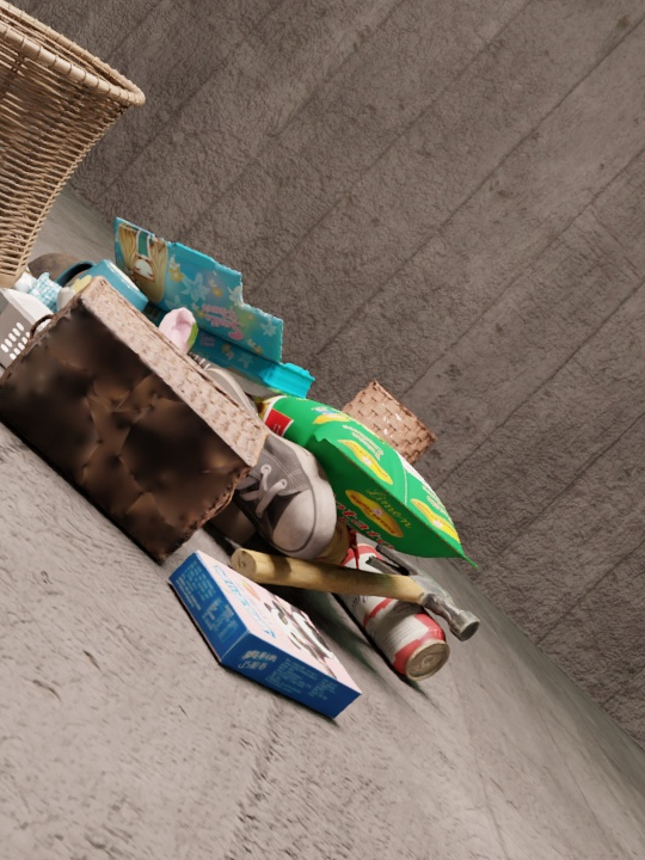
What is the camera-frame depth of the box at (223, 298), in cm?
116.0
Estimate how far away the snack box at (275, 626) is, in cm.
79.6
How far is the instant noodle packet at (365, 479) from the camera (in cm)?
109.2
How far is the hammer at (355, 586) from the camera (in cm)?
107.1
